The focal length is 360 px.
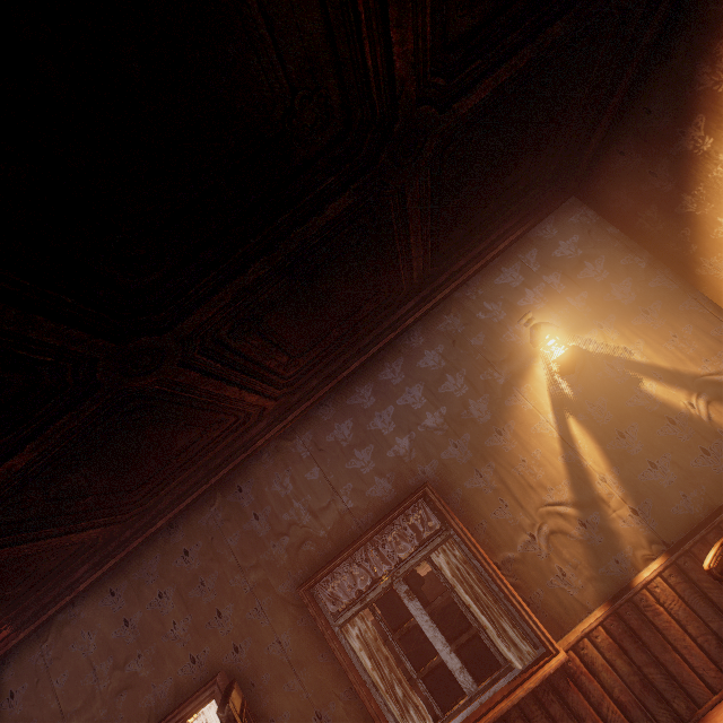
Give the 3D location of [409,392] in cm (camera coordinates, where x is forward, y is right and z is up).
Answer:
(369, 49, -32)

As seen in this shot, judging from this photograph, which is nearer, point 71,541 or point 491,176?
point 491,176

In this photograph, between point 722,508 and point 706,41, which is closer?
point 706,41

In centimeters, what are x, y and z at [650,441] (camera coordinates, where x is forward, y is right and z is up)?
(319, 255, -70)

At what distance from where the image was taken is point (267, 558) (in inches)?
139

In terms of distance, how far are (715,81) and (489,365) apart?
8.08 ft

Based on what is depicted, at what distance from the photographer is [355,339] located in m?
3.68

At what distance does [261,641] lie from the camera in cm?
336

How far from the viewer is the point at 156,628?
356 centimetres

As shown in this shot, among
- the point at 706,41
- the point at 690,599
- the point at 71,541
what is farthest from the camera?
the point at 71,541

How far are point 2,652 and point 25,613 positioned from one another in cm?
40

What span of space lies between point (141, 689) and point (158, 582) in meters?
0.91

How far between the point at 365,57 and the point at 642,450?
361 centimetres

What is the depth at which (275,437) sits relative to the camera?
382 cm

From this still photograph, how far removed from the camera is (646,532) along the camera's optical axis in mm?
3027

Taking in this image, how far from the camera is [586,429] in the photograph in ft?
10.8

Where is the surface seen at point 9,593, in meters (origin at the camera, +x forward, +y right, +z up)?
(3.16, -3.08, -2.03)

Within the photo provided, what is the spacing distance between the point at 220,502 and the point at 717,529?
4.42 metres

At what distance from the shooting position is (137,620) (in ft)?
11.8

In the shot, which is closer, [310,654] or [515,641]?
[515,641]

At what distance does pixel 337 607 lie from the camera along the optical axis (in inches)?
128

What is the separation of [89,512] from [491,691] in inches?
140

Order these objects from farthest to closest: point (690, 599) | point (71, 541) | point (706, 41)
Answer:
point (71, 541) → point (690, 599) → point (706, 41)
